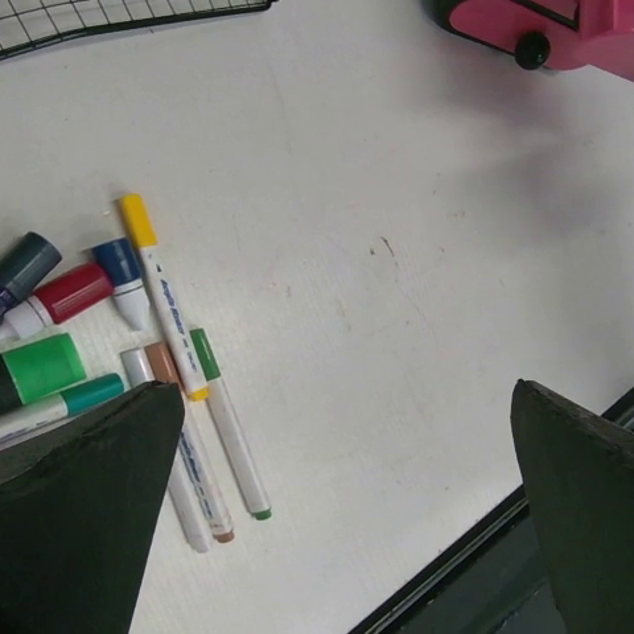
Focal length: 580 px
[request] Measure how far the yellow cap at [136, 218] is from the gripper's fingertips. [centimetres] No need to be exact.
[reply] About 22 cm
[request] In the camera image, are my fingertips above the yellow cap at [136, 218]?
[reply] No
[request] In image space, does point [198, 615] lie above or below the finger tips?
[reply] Below
